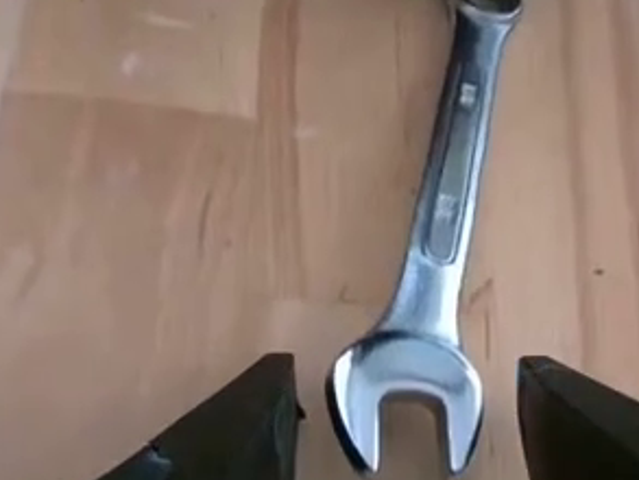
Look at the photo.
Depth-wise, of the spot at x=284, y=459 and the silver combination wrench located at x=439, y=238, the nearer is the spot at x=284, y=459.
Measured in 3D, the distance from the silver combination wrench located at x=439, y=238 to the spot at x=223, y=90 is 4.9cm.
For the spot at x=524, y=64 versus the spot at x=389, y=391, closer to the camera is the spot at x=389, y=391.
